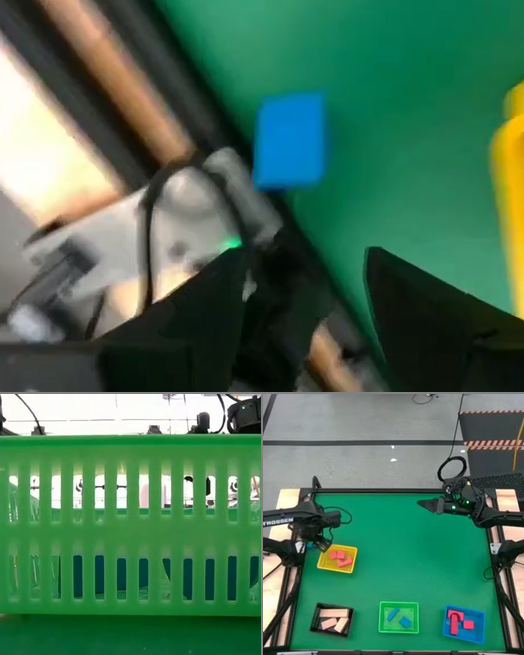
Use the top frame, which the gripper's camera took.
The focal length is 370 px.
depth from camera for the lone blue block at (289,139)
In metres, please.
around 0.152 metres
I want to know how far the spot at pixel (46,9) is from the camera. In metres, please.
around 0.151 metres
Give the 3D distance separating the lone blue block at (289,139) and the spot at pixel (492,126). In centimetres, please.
around 7.8 centimetres
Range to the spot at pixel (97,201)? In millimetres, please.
around 207 millimetres
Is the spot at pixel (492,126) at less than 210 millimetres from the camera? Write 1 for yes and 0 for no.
1
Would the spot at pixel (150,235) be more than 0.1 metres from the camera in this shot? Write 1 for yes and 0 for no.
1
